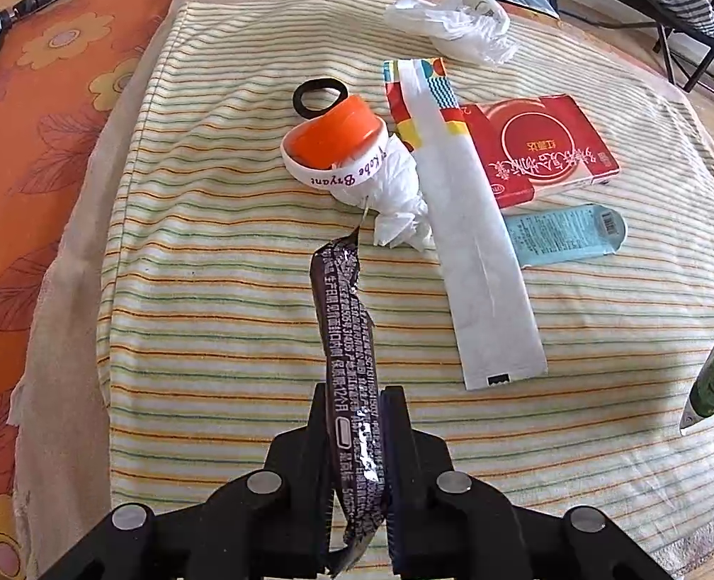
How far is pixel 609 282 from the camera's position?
0.243m

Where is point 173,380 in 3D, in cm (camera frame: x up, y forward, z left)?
(-3.8, 17.1, 7.7)

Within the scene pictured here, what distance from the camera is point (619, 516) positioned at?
17.7 cm

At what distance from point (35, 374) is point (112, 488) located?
7.1cm

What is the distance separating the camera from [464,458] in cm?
18.2

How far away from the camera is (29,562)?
12.4 cm

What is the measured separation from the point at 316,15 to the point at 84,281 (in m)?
0.275

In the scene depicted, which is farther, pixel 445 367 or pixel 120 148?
pixel 120 148

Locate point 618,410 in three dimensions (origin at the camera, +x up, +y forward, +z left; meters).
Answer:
(-0.067, 0.204, -0.145)

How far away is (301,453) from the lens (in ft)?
0.282

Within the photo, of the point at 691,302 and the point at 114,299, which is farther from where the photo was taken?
the point at 691,302

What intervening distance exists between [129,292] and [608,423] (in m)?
0.252

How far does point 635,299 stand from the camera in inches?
9.50

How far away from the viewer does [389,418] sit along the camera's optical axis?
0.096 meters

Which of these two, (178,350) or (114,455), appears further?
(178,350)

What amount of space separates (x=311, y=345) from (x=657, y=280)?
242mm

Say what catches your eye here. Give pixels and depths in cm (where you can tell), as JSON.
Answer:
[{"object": "black hair tie", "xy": [319, 98]}, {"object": "white plastic bag", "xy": [454, 22], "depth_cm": 27.3}, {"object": "long white paper sleeve", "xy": [475, 238], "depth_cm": 20.9}, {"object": "brown candy bar wrapper", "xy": [348, 330], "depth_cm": 10.3}, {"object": "red box", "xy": [546, 153], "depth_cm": 25.6}, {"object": "striped towel", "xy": [227, 266], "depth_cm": 20.1}]

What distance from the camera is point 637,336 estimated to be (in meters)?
0.228
